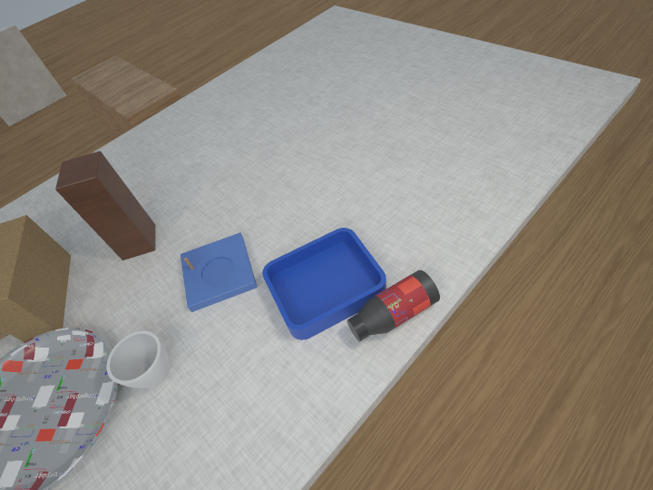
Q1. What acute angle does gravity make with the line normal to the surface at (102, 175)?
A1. approximately 90 deg

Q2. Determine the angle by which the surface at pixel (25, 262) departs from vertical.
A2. approximately 0 deg

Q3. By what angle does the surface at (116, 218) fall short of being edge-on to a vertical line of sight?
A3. approximately 0 deg

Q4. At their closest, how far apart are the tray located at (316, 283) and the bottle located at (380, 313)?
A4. approximately 0.4 centimetres

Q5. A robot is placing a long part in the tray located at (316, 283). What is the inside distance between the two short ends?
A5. approximately 12.9 centimetres

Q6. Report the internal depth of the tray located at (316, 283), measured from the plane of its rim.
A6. approximately 2.3 centimetres

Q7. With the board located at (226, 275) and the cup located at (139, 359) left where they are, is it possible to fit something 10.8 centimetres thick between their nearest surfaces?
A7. no

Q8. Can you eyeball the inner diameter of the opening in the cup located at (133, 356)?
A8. approximately 5.7 centimetres

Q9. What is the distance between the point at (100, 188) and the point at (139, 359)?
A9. approximately 23.0 centimetres

